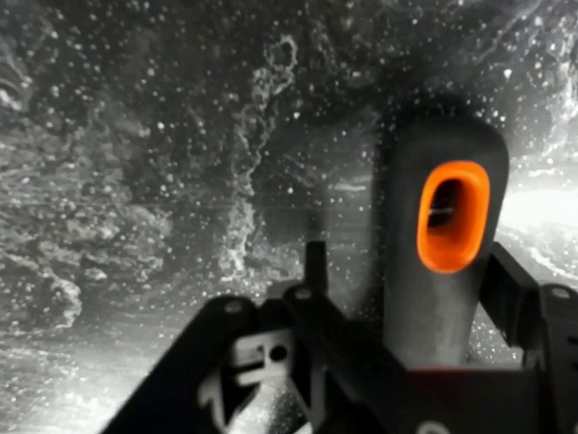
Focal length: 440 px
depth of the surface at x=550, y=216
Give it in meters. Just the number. 0.163
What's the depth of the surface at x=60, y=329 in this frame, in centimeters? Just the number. 20.7
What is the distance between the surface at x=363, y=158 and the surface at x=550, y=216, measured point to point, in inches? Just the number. 3.0
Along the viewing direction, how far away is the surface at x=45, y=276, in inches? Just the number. 7.5
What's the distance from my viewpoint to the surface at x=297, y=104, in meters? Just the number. 0.145
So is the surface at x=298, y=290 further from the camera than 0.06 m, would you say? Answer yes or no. yes
